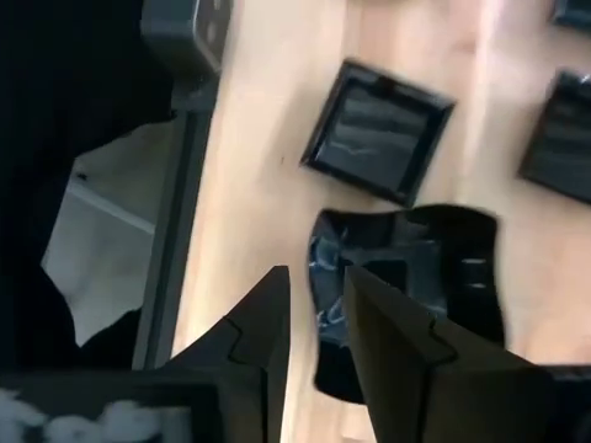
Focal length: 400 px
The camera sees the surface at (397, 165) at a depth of 213 mm.
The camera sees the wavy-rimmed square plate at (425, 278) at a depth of 206 mm.
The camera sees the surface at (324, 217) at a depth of 210 mm.
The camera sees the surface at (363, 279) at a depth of 96 mm.
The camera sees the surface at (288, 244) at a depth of 219 mm.
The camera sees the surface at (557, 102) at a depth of 212 mm.
